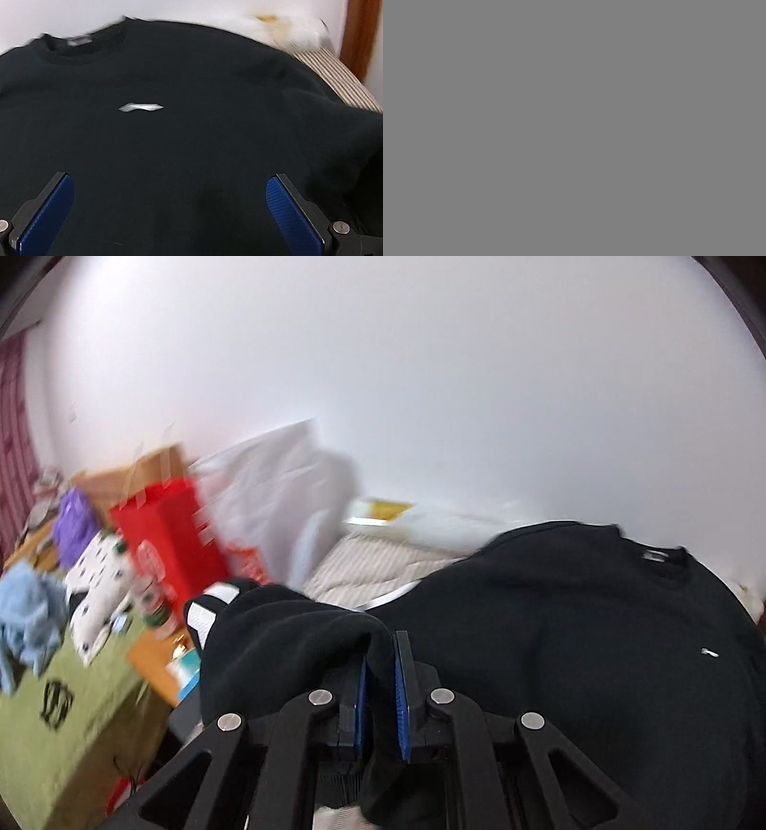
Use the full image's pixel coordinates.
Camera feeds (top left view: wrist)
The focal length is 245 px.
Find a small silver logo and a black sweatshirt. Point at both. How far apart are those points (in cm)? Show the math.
Small silver logo: pixel (141, 106), depth ≈ 27.7 cm
Black sweatshirt: pixel (149, 154), depth ≈ 22.4 cm
Gap across the image ≈ 4.6 cm
Depth gap = 27.7 − 22.4 = 5.3 cm
Straight-line distance = √(gap across the image² + depth gap²) = √(4.6² + 5.3²) = 7.0 cm
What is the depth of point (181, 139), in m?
0.232
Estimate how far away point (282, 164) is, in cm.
19.3
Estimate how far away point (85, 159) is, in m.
0.227
